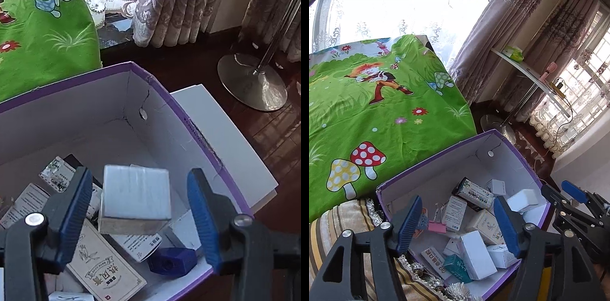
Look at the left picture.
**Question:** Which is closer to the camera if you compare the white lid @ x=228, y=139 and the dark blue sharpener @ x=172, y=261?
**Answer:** dark blue sharpener

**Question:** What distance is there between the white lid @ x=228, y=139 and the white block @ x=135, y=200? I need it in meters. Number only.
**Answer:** 0.325

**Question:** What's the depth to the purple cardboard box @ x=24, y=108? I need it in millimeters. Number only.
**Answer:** 251

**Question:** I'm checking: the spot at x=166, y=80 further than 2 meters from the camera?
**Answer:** nope

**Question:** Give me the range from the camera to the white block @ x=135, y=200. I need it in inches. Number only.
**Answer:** 4.0

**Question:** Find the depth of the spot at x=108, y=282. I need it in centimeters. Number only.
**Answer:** 22.6

